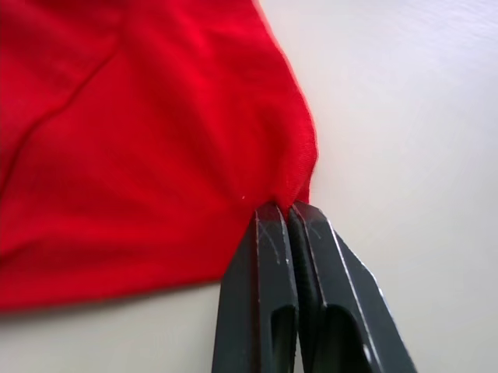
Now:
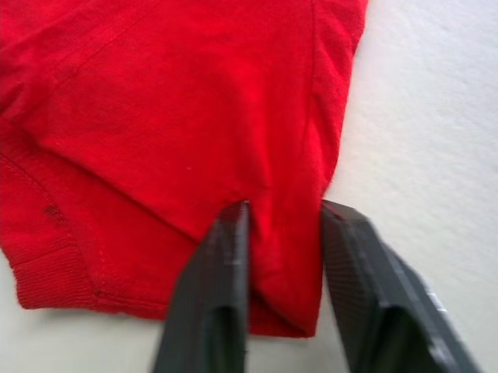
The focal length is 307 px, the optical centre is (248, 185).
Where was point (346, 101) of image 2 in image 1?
moved
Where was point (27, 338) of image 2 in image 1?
out of view
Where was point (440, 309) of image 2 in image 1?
on the gripper
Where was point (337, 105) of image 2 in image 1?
moved
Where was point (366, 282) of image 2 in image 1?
on the gripper
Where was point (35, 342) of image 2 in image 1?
out of view
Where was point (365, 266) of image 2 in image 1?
on the gripper
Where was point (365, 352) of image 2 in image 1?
on the gripper
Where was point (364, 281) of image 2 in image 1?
on the gripper
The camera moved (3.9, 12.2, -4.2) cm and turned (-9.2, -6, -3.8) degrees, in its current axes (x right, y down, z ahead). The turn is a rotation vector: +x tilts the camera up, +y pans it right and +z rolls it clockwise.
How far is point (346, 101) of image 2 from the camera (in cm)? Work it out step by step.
Same point in image 1: it moved, so can't triangulate
Estimated depth ≈ 10.5 cm
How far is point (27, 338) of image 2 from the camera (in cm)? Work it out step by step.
Same point in image 1: out of view, so can't triangulate
Estimated depth ≈ 9.7 cm
